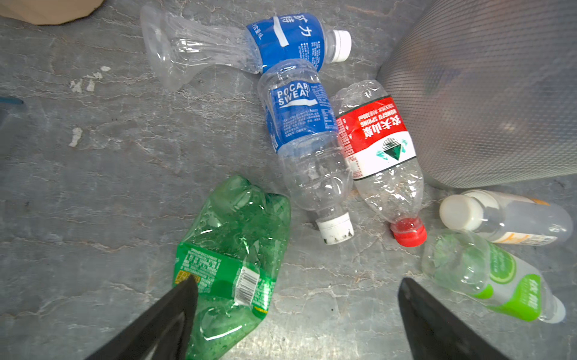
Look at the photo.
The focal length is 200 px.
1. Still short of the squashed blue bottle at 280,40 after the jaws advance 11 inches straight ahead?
Nope
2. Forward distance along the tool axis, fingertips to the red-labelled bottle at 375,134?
5 inches
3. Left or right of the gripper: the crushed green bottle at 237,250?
Left
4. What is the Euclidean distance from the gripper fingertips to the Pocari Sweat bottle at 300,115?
5 inches
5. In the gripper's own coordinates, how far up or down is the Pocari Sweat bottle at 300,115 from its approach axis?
Up by 2 inches
